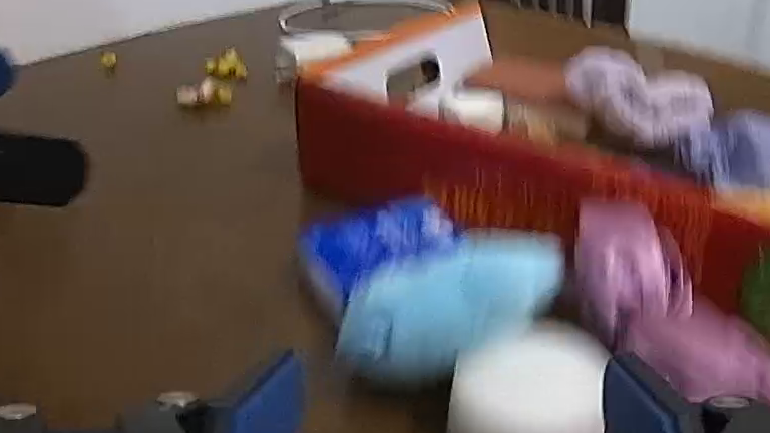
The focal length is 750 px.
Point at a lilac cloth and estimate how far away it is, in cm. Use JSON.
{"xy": [651, 111], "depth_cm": 47.7}
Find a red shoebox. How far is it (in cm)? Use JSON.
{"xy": [372, 138], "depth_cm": 39.7}
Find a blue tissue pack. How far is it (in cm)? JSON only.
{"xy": [339, 252], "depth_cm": 34.0}
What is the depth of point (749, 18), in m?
1.937
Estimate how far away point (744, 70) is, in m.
0.505
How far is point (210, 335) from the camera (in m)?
0.318
